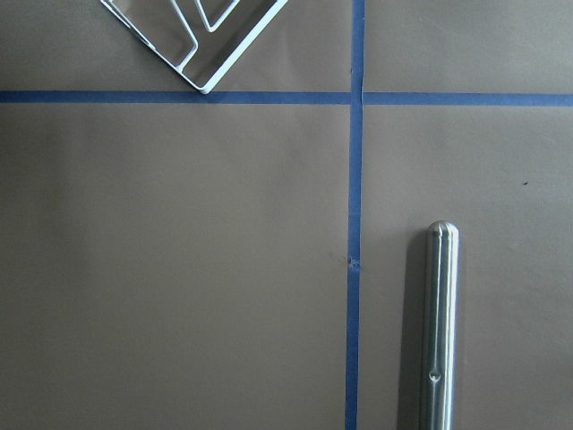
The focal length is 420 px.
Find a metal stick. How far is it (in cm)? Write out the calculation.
Pixel: (440, 331)
Edges: (424, 325), (455, 326)
Apparent span = √((455 - 424)² + (326 - 325)²) = 31 px
Physical span ≈ 2.4 cm
Distance from the camera = focal length · physical span / apparent span = 420 · 2.4 / 31 = 32.5 cm
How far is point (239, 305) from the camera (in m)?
0.34
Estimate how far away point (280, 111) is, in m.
0.34
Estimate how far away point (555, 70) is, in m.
0.33
